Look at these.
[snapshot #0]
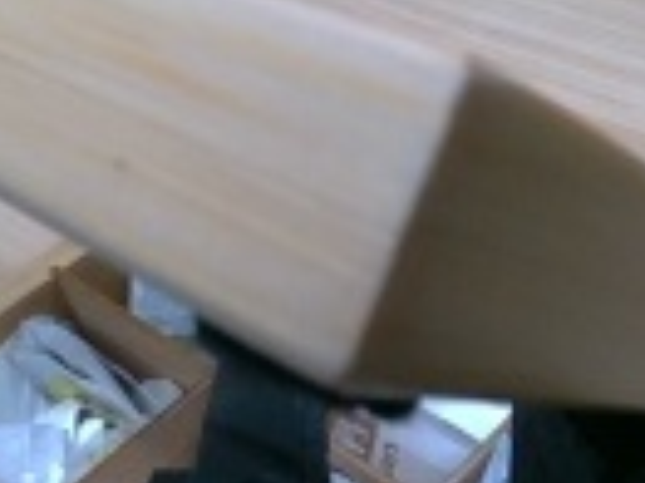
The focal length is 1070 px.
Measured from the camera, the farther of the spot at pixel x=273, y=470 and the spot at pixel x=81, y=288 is the spot at pixel x=81, y=288.
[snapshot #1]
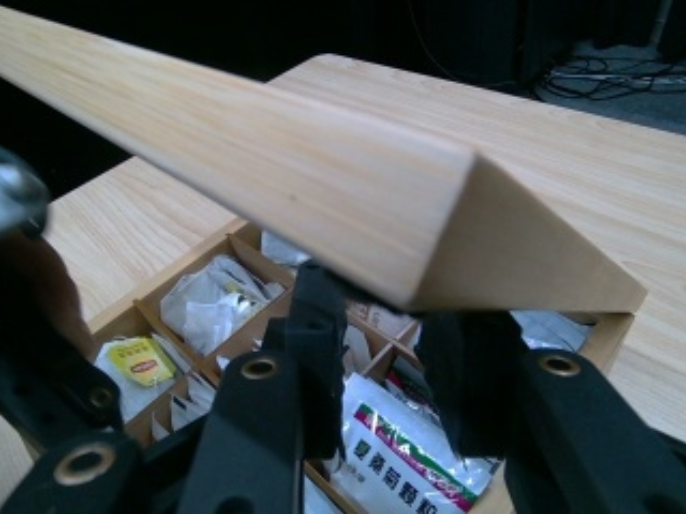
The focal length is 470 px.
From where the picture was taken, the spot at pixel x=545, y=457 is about 0.060 m away.
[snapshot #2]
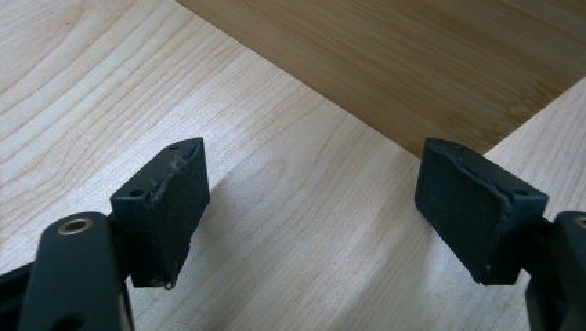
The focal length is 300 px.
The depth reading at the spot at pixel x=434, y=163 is 0.081 m.
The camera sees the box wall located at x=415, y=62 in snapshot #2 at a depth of 0.080 m.
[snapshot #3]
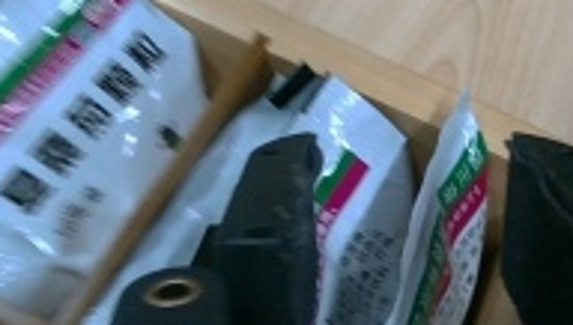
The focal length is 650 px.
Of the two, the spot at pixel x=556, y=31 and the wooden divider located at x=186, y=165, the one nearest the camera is the wooden divider located at x=186, y=165.
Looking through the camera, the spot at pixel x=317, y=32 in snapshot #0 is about 0.048 m away.
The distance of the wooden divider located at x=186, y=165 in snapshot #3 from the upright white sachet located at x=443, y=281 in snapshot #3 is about 0.053 m.
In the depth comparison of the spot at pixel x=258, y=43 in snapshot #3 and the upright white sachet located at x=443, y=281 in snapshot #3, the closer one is the upright white sachet located at x=443, y=281 in snapshot #3.
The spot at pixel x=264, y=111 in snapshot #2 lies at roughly 0.117 m from the camera.
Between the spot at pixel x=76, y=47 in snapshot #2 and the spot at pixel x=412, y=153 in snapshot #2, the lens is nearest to the spot at pixel x=412, y=153 in snapshot #2.
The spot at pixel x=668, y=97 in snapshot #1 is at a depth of 1.620 m.
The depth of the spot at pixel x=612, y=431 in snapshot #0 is 0.080 m.
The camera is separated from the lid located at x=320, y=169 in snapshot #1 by 0.046 m.
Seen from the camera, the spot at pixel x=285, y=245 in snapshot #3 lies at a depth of 0.074 m.
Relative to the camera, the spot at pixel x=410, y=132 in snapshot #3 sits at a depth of 0.134 m.
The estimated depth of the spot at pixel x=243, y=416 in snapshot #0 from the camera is 0.082 m.
